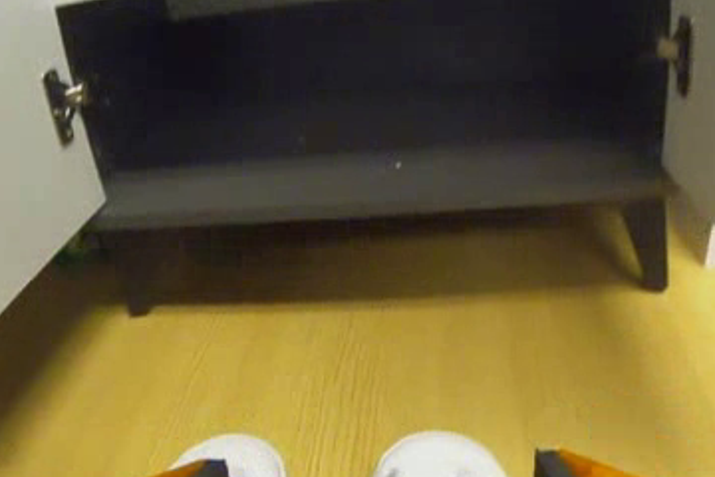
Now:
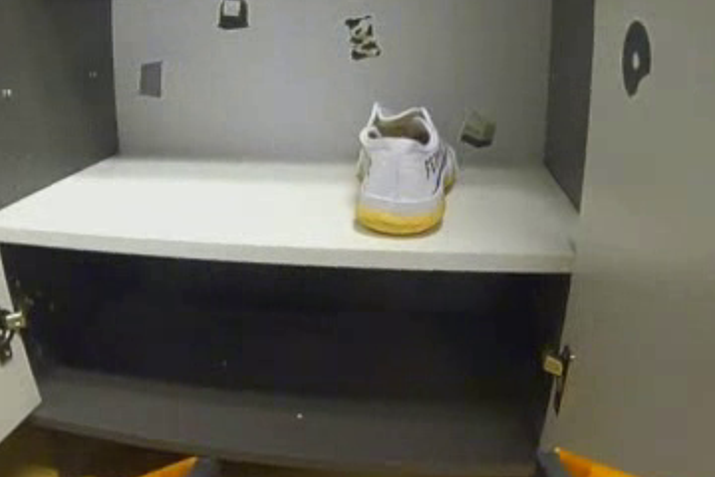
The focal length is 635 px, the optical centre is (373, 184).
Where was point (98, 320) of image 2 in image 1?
[154, 132]
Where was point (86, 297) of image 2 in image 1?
[141, 109]
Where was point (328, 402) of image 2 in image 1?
[427, 158]
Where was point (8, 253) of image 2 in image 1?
[67, 24]
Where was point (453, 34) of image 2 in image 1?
out of view
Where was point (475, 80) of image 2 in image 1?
out of view
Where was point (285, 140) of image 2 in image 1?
out of view
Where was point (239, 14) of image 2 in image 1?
out of view
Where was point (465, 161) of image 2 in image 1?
out of view
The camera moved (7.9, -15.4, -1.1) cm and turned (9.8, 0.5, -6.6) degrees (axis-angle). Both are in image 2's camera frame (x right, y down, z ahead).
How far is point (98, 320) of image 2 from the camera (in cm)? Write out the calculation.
Same point in image 1: (154, 132)
Lens distortion: too large to triangulate
Depth by eye ≈ 66.0 cm
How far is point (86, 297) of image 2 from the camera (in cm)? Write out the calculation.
Same point in image 1: (141, 109)
Lens distortion: too large to triangulate
Depth by eye ≈ 63.3 cm
